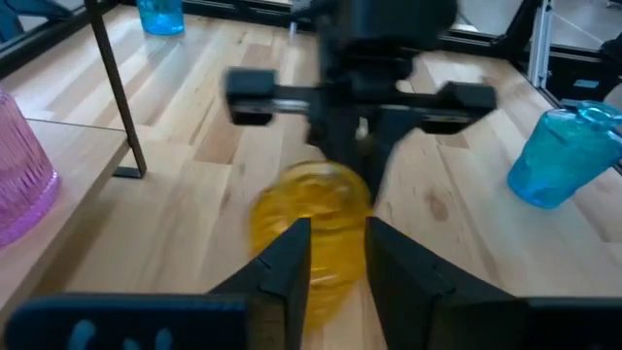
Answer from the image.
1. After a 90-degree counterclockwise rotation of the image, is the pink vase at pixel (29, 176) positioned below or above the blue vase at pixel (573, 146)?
below
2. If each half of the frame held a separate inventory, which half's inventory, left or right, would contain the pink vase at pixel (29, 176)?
left
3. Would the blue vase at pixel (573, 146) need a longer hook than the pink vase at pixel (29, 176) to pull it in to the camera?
yes
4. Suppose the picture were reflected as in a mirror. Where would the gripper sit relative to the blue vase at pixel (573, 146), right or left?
right
